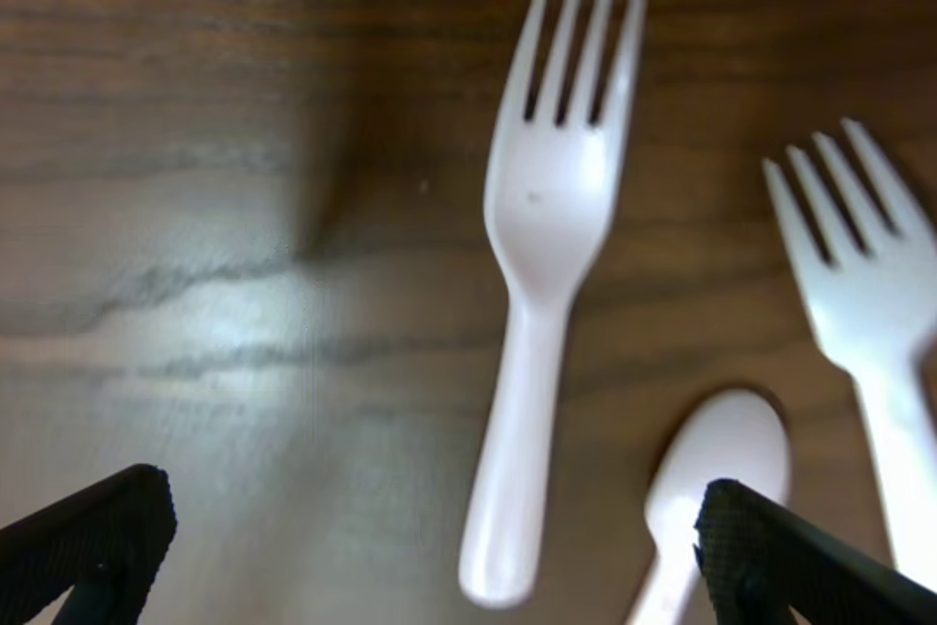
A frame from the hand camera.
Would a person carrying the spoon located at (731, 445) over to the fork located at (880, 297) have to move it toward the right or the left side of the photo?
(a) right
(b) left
a
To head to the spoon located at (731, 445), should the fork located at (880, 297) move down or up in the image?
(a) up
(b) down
b
